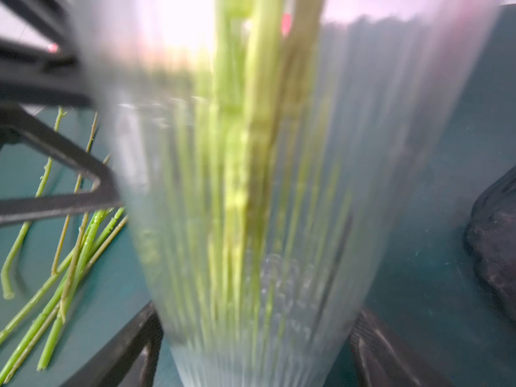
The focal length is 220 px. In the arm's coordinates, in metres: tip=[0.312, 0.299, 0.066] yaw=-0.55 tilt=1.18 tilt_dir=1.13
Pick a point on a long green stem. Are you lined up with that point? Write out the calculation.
Long green stem: at (4, 276)
Spot straight below the gripper: (274, 336)
Offset right in the image: about -0.275 m
Offset up in the image: about 0.055 m
Image right, in the arm's axes = (cos(yaw), sin(yaw)) = (cos(-0.55), sin(-0.55)) = (0.853, -0.523)
Image up, in the arm's axes = (-sin(yaw), cos(yaw)) = (0.523, 0.853)
Move = offset right * image right + offset up * image up = -0.275 * (0.853, -0.523) + 0.055 * (0.523, 0.853) = (-0.206, 0.191) m
Goal = tip + move = (0.312, 0.299) + (-0.206, 0.191) = (0.106, 0.490) m
Distance to move = sqrt((-0.206)^2 + 0.191^2) = 0.281 m
Lined up (within 0.02 m)? 0.281 >= 0.02, so no
